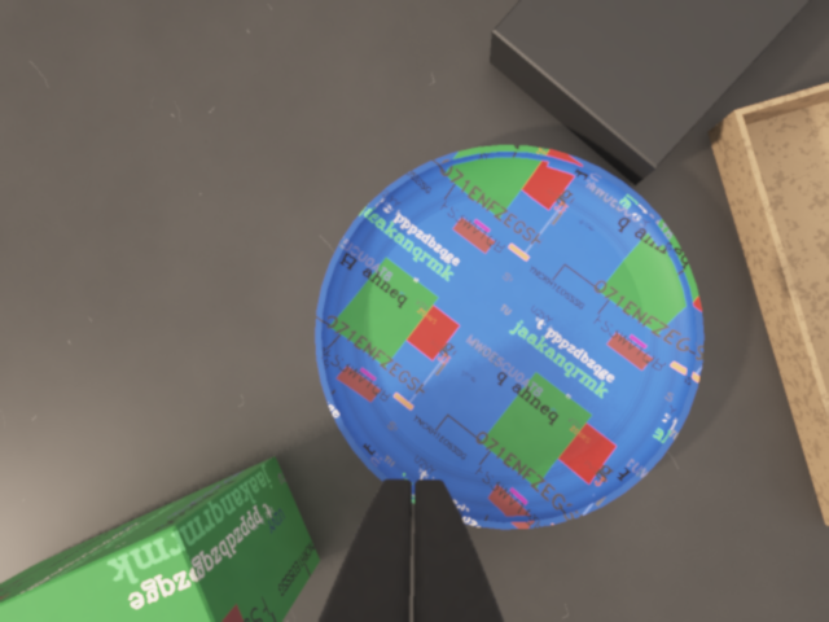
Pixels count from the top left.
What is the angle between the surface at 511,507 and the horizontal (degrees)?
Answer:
38 deg.
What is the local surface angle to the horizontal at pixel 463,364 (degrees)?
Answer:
0 deg.
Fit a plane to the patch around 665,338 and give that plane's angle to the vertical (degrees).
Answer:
62 deg.
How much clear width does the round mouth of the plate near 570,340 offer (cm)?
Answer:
14.8 cm.
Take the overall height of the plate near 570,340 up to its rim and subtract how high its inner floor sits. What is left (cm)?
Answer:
1.2 cm.
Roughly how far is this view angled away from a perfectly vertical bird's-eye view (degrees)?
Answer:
6 deg.
